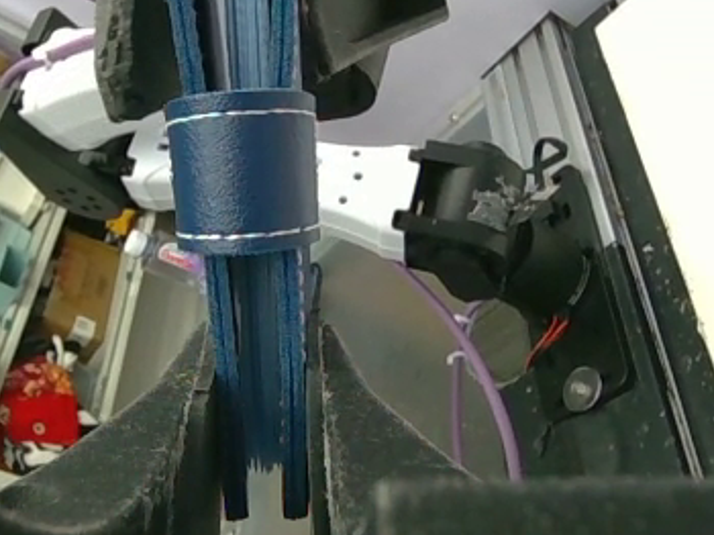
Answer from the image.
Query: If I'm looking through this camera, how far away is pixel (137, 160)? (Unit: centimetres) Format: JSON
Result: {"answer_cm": 52.8}
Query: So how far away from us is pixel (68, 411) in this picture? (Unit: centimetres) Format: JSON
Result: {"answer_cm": 218.5}
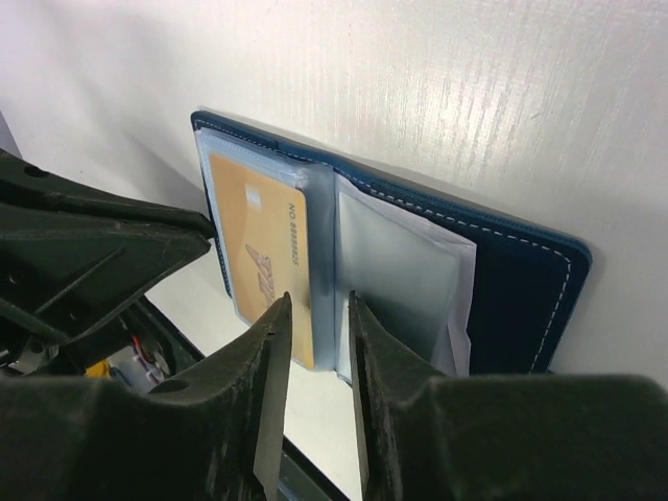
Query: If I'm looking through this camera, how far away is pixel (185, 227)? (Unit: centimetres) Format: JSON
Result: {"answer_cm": 19.7}
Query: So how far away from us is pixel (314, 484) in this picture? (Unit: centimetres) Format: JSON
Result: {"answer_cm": 29.5}
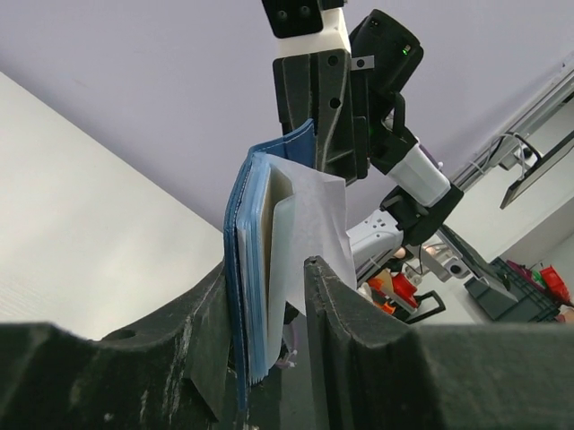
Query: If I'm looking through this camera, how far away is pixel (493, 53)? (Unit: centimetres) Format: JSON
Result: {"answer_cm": 73.0}
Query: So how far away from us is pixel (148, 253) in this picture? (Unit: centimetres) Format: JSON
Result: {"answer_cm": 60.3}
